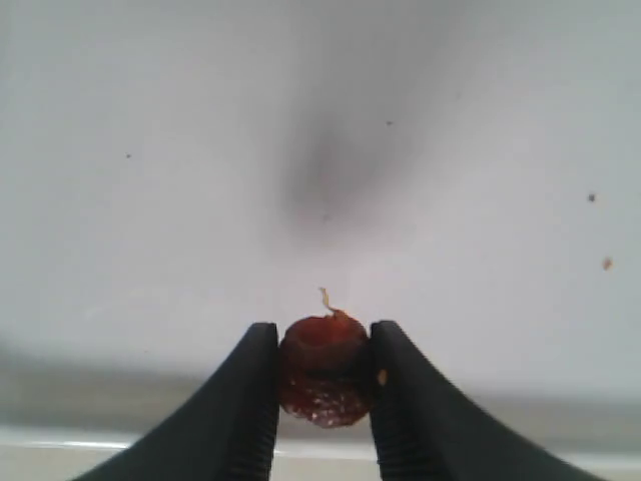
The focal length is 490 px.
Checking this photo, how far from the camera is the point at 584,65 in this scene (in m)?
0.144

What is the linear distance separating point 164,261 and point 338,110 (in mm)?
64

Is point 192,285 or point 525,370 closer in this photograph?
point 192,285

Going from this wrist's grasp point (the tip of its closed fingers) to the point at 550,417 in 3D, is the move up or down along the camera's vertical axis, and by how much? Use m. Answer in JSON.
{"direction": "down", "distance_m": 0.032}

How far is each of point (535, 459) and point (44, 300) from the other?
12.8cm

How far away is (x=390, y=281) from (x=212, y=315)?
0.054m

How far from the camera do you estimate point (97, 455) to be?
150 mm

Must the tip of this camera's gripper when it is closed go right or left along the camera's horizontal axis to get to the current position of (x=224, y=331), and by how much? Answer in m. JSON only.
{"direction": "left", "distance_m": 0.029}

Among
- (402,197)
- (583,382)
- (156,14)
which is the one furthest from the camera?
(583,382)

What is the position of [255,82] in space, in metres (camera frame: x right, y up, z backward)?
(-0.017, 0.037, -0.132)

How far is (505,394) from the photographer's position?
165mm

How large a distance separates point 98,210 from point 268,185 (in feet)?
0.152

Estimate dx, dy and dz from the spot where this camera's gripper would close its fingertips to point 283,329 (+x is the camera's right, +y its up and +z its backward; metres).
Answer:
(-0.012, 0.001, -0.029)

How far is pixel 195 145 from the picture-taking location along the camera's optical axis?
0.134 meters

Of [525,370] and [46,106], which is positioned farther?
[525,370]

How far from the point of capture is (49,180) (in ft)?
0.430

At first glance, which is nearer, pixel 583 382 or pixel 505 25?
pixel 505 25

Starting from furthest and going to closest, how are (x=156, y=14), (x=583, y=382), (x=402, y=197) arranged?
(x=583, y=382) → (x=402, y=197) → (x=156, y=14)

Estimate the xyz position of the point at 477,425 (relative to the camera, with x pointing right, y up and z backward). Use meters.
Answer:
(0.024, -0.030, -0.074)

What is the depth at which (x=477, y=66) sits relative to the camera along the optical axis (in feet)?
0.458

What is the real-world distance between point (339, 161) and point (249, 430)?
3.16 inches

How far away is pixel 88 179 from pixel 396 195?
0.278ft

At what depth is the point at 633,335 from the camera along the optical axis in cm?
16.8

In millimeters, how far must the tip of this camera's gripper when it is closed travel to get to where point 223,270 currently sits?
42

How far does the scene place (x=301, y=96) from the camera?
0.135 m

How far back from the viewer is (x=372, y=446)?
0.509 feet

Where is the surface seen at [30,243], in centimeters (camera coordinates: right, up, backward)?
(-7.7, -0.6, -13.4)
